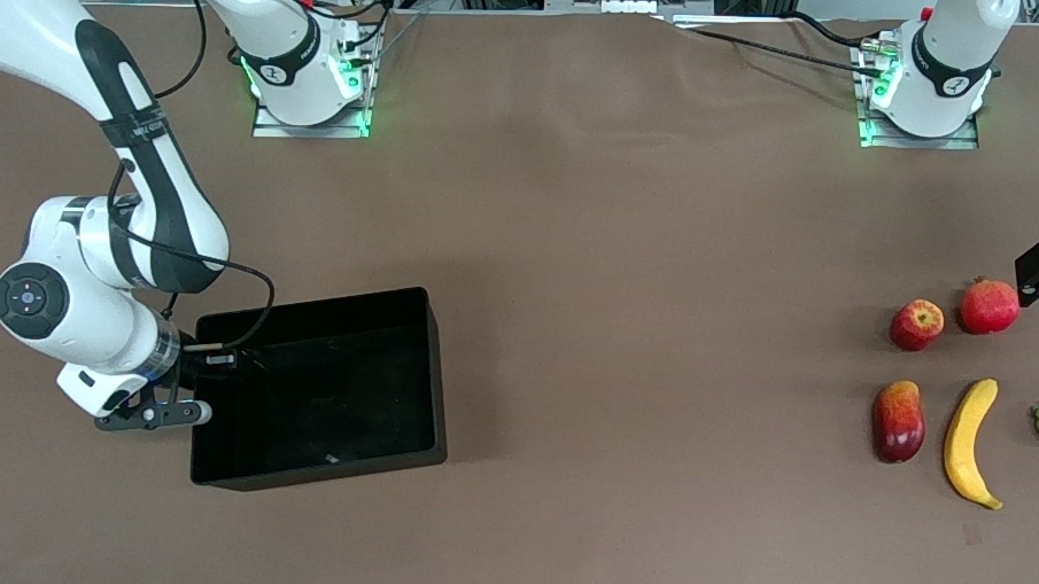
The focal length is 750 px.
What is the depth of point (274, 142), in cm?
125.2
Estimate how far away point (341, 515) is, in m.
1.054
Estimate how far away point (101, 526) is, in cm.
104.6
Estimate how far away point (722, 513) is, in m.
1.053
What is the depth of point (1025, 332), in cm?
114.1
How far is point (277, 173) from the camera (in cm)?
123.6
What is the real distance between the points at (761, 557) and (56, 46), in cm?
95.0
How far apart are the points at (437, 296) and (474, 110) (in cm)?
35.5
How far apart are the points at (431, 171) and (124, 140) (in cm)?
57.0
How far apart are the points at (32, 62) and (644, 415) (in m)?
0.782
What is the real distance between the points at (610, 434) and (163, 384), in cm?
56.9
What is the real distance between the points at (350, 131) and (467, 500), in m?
0.667
